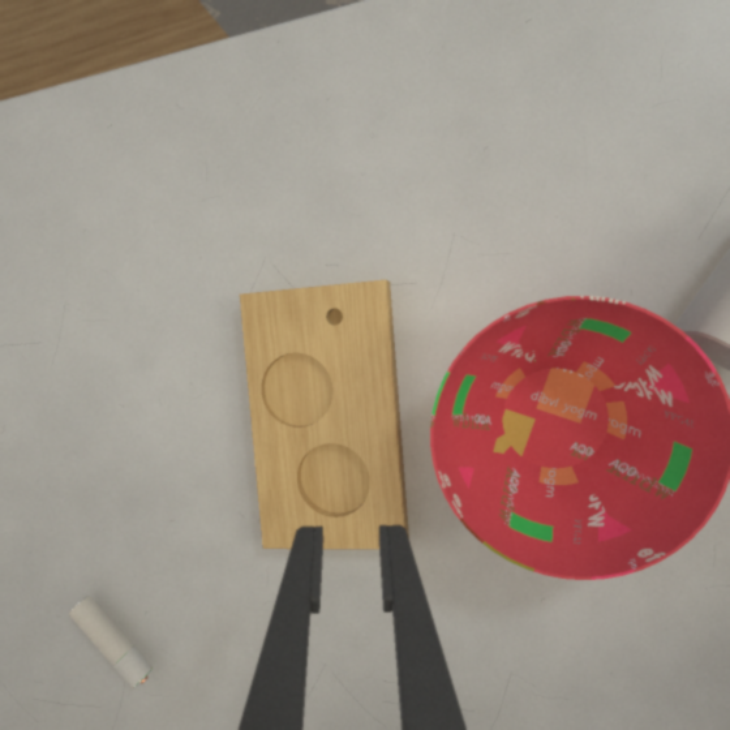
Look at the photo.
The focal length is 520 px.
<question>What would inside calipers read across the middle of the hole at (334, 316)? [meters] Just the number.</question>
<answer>0.007</answer>
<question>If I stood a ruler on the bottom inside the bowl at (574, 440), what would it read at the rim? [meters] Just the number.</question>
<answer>0.037</answer>
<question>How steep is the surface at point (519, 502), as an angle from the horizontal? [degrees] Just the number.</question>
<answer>55</answer>
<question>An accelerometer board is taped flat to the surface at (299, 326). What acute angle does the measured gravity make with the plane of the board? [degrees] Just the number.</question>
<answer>90</answer>
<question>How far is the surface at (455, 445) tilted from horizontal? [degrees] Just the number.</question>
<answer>60</answer>
